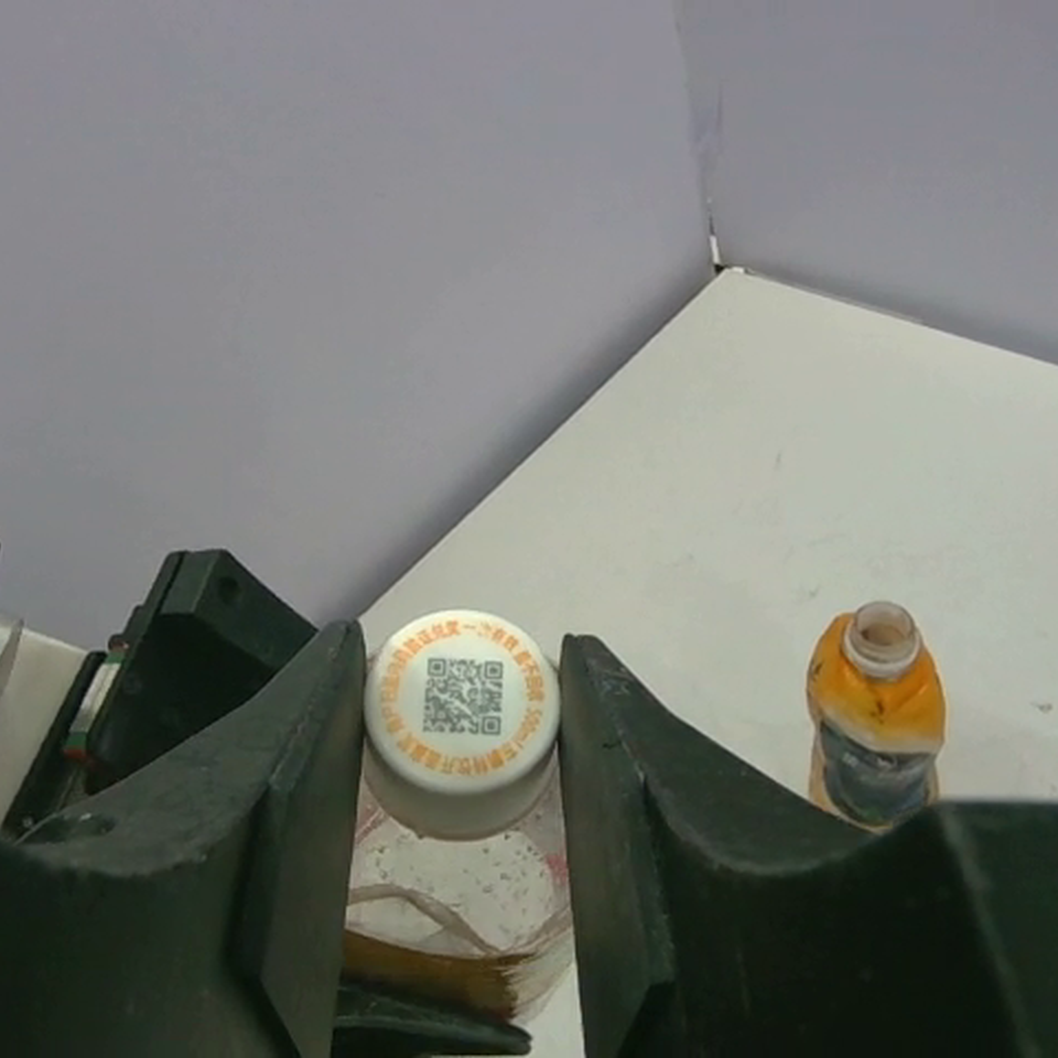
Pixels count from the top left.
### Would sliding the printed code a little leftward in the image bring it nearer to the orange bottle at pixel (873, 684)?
no

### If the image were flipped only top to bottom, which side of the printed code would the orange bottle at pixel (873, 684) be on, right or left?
right

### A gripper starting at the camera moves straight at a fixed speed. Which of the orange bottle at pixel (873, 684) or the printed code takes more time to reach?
the orange bottle

